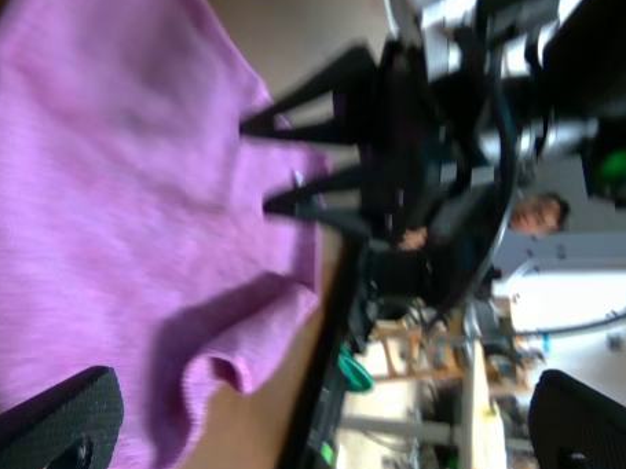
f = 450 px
Operator: Say which is more distant from the camera: pixel (x=425, y=409) or pixel (x=493, y=55).
Robot: pixel (x=425, y=409)
Operator: Say the depth of pixel (x=136, y=436). (Unit: cm)
Robot: about 23.3 cm
Operator: Out of pixel (x=48, y=143) and pixel (x=143, y=336), which is closer in?
Robot: pixel (x=48, y=143)
Operator: Looking at this photo, what's the depth of pixel (x=66, y=240)? (Unit: cm)
Robot: about 21.5 cm
Operator: camera to pixel (x=484, y=165) distance pls
(Unit: cm)
Robot: about 21.3 cm
